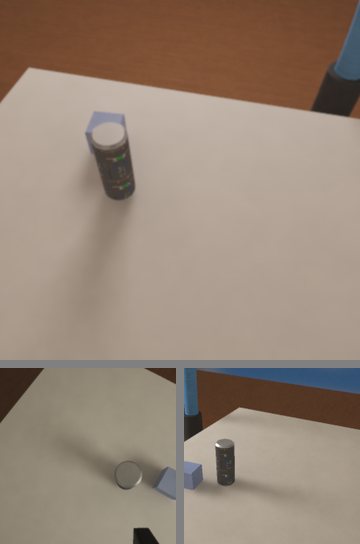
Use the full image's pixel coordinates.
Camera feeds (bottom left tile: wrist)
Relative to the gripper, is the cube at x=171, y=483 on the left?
No
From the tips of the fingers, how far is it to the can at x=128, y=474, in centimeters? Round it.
23cm
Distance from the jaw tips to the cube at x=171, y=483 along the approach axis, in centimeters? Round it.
27cm
